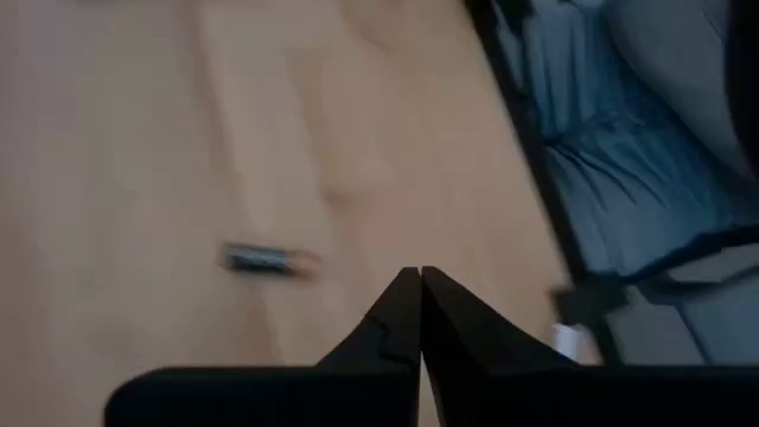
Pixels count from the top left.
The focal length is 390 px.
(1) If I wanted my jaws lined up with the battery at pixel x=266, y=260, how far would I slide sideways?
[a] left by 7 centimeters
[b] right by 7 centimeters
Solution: [a]
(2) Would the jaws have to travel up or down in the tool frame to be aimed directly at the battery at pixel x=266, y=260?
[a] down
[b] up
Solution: [a]
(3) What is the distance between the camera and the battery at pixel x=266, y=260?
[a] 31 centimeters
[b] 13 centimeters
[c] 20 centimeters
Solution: [c]
